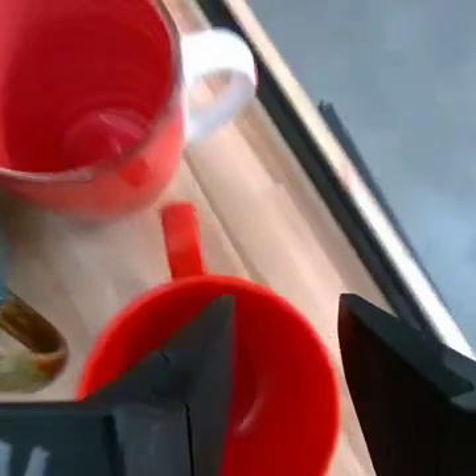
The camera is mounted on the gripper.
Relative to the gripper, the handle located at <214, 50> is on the left.
